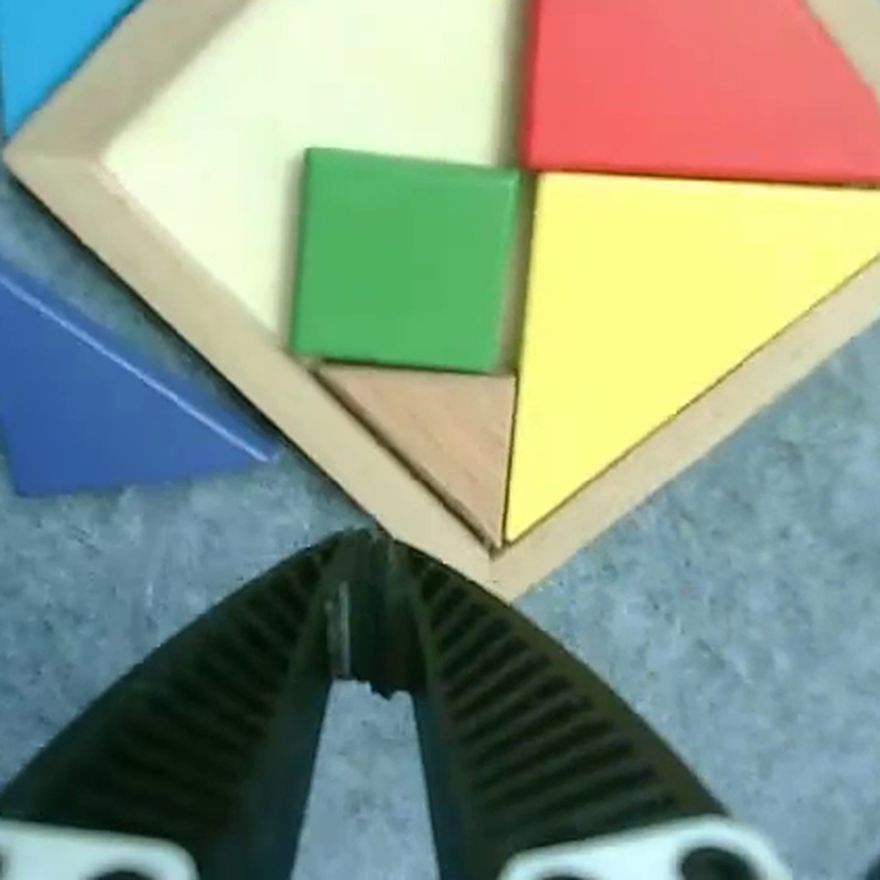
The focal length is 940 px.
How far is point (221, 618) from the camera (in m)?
0.106
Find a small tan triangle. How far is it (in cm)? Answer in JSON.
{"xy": [444, 421], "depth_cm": 16.5}
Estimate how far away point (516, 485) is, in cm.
16.9
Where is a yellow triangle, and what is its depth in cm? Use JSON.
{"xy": [662, 277], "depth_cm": 15.8}
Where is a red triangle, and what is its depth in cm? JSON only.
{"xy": [681, 59], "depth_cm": 14.7}
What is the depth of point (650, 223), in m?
0.154
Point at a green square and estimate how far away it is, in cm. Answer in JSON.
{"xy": [402, 236], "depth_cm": 15.4}
